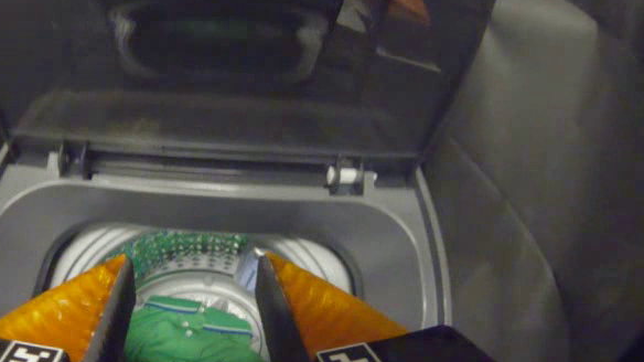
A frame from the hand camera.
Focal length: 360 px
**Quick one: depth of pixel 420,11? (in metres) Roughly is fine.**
Looks like 0.21 m.

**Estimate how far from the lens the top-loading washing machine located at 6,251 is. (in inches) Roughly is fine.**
The camera is 7 in from the top-loading washing machine located at 6,251.

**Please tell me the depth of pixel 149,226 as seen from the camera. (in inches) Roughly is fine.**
The depth is 11 in.

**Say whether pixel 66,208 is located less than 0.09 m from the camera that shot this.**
No

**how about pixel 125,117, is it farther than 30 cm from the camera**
No

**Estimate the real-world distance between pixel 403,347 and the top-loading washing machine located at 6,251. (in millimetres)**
Somewhere around 267 mm.

